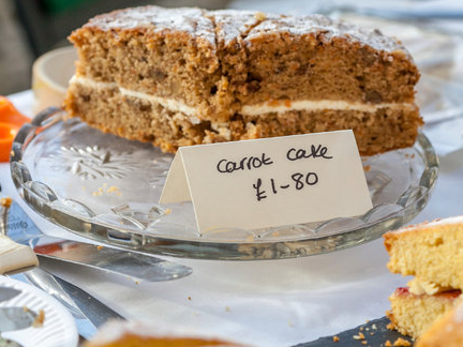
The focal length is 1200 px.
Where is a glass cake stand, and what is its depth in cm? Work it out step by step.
Position in the image: (139, 171)
Edges: (14, 181), (413, 216)
Size in the image = √((413 − 14)² + (216 − 181)²) = 401 px
Physical size ≈ 24.9 cm
Depth = focal length × physical size ÷ size in the image = 1200 × 24.9 ÷ 401 = 74.5 cm
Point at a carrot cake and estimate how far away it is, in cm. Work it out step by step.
Position in the image: (241, 77)
Edges: (77, 68), (412, 87)
Size in the image = √((412 − 77)² + (87 − 68)²) = 336 px
Physical size ≈ 22.7 cm
Depth = focal length × physical size ÷ size in the image = 1200 × 22.7 ÷ 336 = 81.1 cm
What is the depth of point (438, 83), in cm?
95.7
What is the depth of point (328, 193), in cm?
72.3
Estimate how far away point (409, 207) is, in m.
0.721
